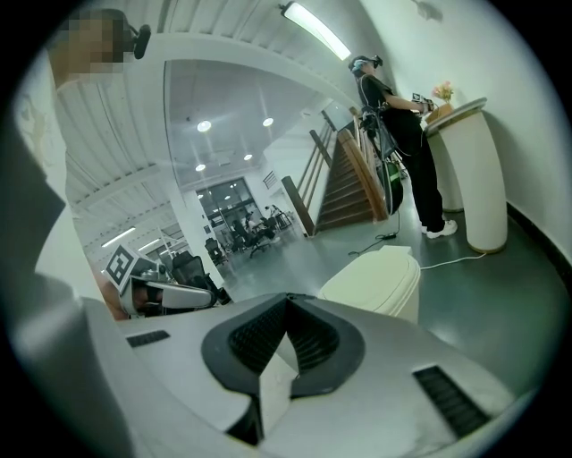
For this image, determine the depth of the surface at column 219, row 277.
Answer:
approximately 248.2cm
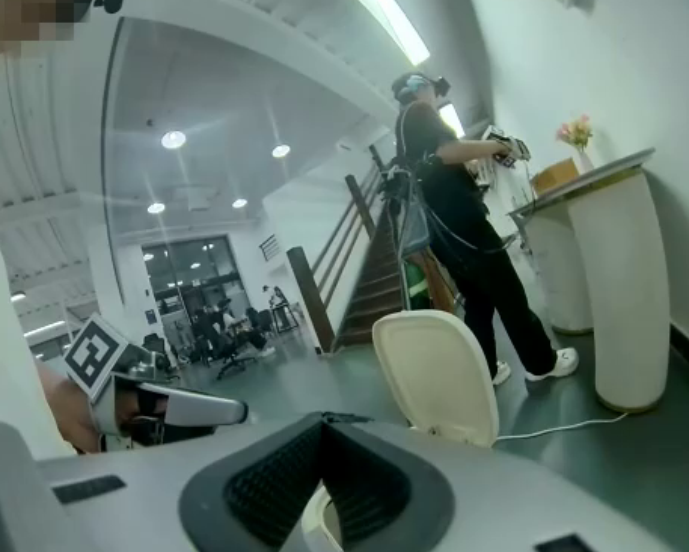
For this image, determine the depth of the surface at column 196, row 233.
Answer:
approximately 635.6cm
